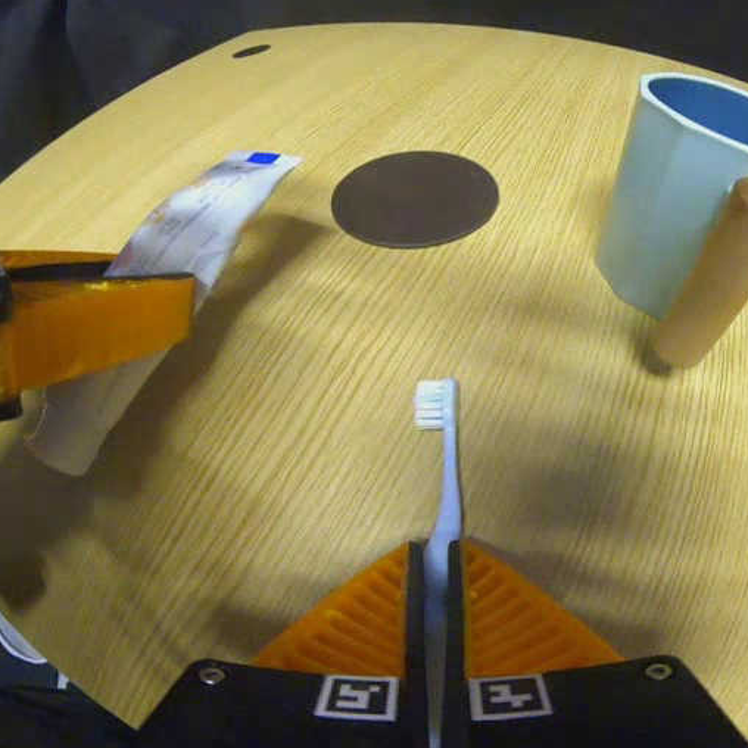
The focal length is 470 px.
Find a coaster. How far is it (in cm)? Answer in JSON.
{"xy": [414, 199], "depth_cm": 24.4}
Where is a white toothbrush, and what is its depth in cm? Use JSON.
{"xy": [452, 501], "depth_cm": 14.9}
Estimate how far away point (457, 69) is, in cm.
36.5
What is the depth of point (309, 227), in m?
0.239
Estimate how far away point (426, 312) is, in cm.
19.9
